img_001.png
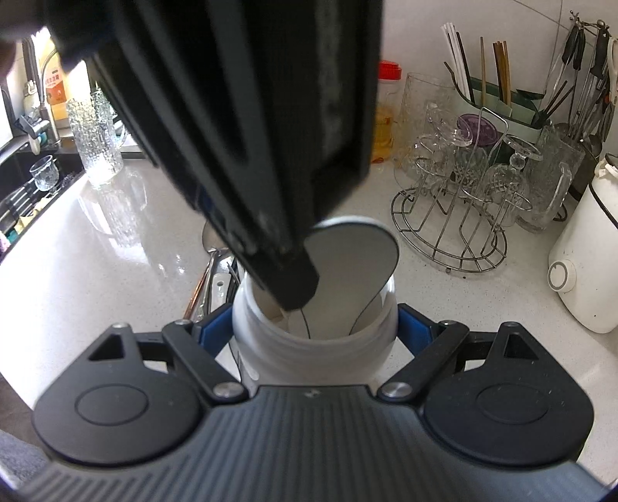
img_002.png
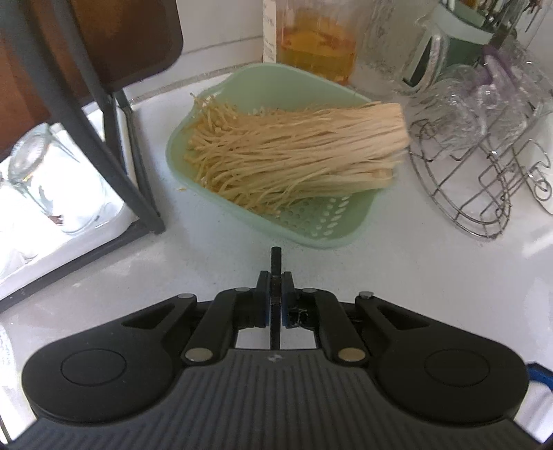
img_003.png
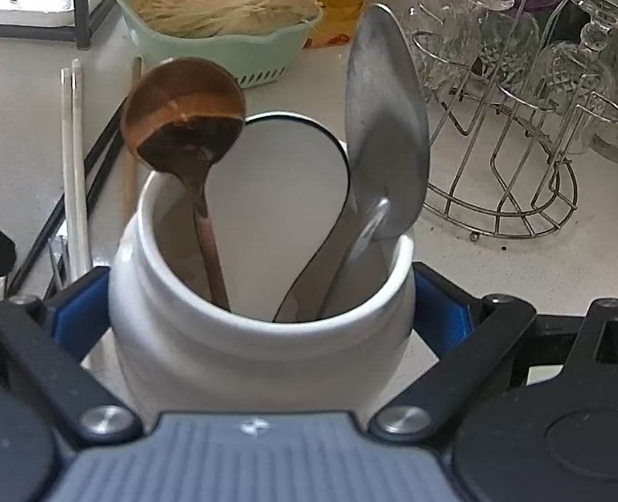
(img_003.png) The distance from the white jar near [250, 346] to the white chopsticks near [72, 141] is 261 mm.
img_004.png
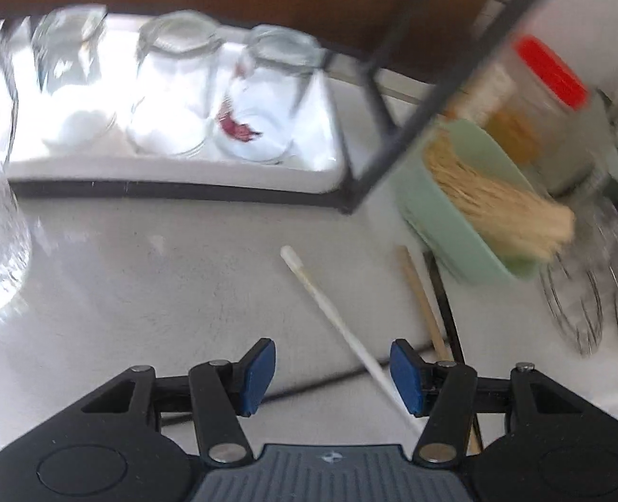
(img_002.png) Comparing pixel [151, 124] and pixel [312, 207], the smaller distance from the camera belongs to pixel [312, 207].
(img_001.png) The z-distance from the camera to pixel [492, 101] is 358 mm.
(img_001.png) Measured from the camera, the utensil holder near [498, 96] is 358 mm away.
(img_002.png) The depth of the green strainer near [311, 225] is 192 mm.
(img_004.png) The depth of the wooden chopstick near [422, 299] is 260 mm.
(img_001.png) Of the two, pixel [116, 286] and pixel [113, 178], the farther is pixel [113, 178].
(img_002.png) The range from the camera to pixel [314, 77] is 189 mm.
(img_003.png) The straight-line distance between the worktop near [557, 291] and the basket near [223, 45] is 259 mm.
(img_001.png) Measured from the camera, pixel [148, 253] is 287 mm away.
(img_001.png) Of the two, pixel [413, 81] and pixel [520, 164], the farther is pixel [413, 81].
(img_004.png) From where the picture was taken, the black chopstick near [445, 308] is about 265 mm away.
